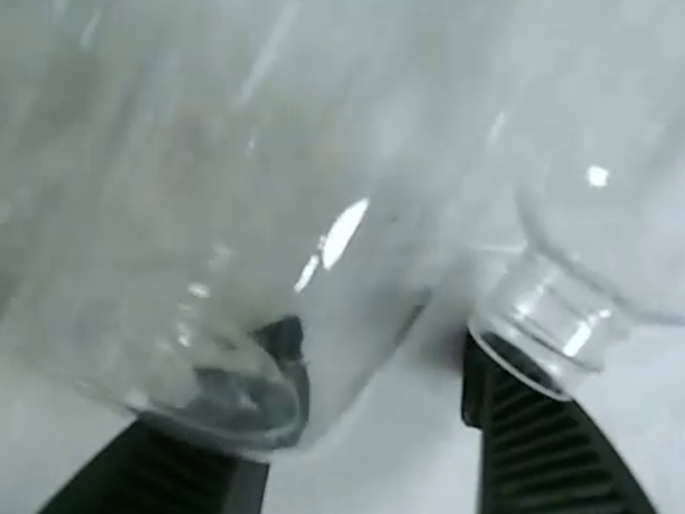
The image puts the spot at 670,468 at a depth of 157 mm.
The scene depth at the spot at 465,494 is 157 mm.
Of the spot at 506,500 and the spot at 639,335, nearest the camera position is the spot at 506,500.
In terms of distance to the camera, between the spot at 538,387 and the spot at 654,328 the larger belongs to the spot at 654,328.
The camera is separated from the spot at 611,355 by 150 mm.
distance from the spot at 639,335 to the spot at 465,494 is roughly 52 mm
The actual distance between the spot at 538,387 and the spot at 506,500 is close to 23 mm.
